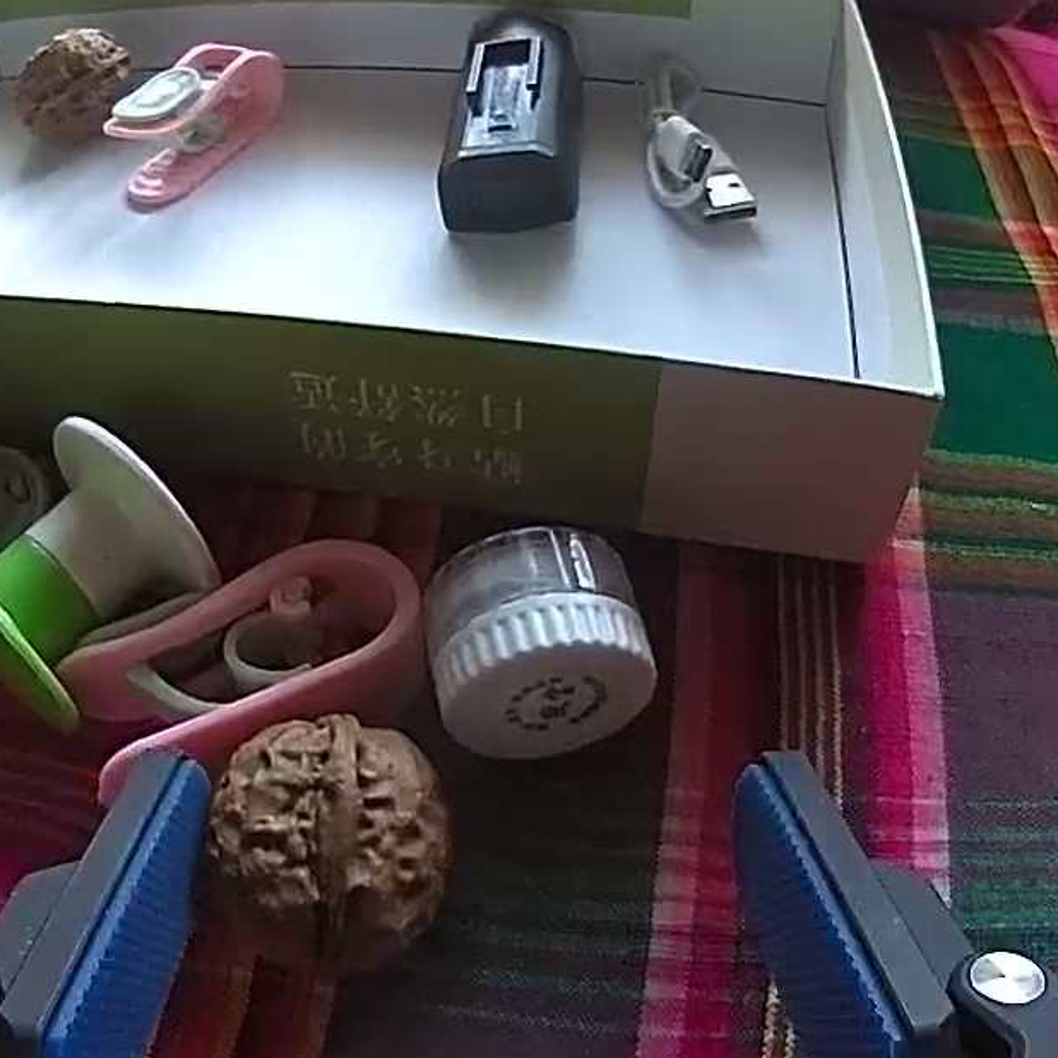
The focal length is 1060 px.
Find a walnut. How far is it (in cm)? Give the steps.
Position in the image: (332, 827)
Endpoints: (208, 844), (449, 844)
Apparent span = 449 - 208 = 241 px
Actual span ~ 2.6 cm
Distance from the camera = focal length * actual span / apparent span = 1060 * 2.6 / 241 = 11.4 cm
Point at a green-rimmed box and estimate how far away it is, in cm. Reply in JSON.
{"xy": [637, 365], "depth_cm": 12.9}
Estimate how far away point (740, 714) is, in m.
0.14
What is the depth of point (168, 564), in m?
0.13
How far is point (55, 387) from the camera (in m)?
0.16
